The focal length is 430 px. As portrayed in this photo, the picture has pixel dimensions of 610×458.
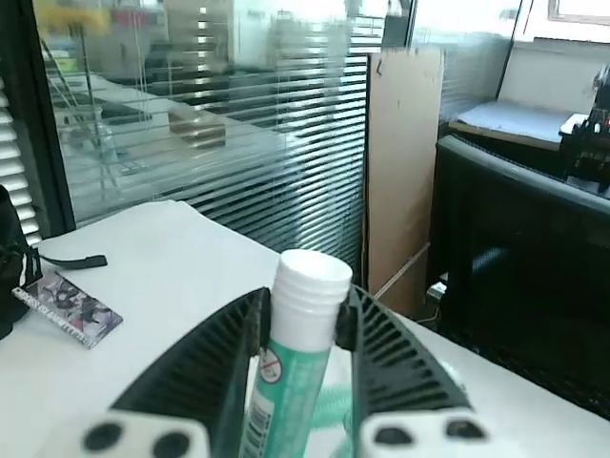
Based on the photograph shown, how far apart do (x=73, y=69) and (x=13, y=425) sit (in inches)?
17.29

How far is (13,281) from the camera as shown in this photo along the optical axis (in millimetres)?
424

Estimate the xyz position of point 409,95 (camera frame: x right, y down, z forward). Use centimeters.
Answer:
(23.5, -33.3, 107.5)

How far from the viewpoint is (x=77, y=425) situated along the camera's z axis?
0.249 ft

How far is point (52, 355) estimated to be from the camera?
1.381 ft

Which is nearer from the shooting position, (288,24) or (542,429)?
(542,429)

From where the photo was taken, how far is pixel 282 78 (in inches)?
32.72

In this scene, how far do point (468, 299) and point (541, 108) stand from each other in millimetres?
1198

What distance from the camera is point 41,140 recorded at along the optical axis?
54.8 centimetres

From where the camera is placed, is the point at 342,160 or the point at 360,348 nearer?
the point at 360,348

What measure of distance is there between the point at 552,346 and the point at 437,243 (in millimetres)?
934

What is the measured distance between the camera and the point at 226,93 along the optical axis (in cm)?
76.3

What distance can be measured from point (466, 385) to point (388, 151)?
0.73m

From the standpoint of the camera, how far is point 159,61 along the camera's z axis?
65.3 centimetres

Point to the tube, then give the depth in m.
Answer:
(296, 363), 0.132 m

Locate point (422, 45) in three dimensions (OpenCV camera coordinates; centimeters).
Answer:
(27.3, -46.6, 109.5)

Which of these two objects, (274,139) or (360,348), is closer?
(360,348)

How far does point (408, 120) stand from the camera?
43.34 inches
